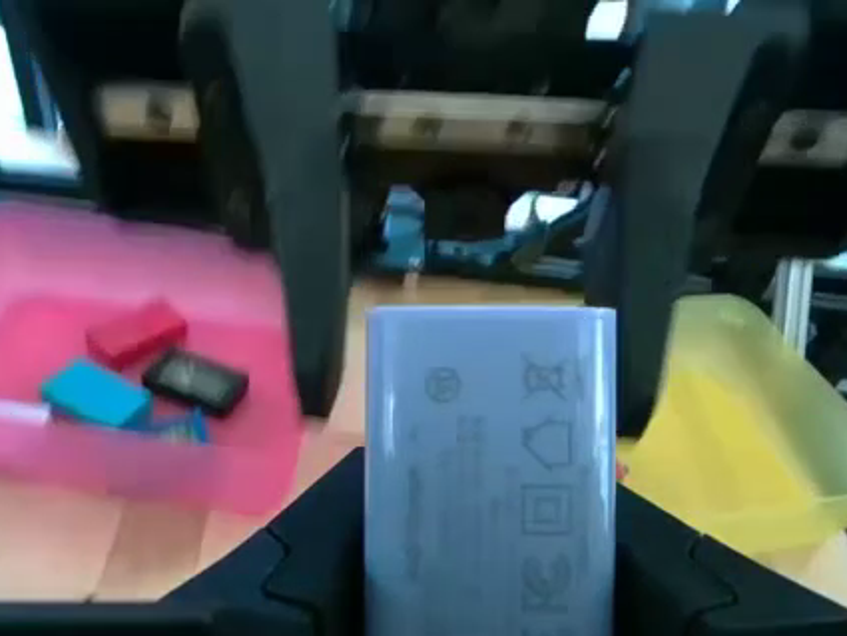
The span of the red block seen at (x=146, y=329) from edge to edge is 3.5 cm.
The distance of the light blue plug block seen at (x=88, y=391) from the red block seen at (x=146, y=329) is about 6.7 cm.
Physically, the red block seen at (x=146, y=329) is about 6.3 cm in length.
